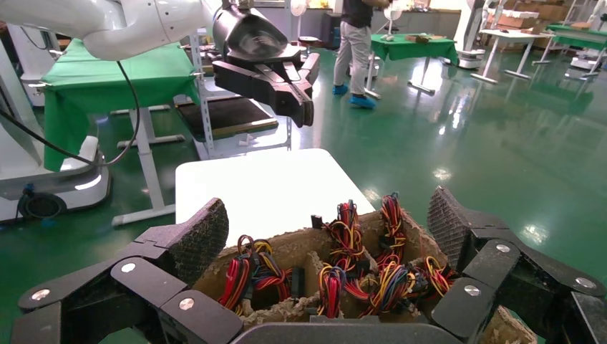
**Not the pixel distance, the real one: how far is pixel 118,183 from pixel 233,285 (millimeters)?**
2175

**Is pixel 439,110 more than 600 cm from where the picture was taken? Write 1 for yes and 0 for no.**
0

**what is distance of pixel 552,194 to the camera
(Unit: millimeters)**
2237

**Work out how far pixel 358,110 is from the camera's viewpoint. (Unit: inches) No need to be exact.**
139

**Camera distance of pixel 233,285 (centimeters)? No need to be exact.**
38

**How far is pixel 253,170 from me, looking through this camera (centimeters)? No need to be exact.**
116

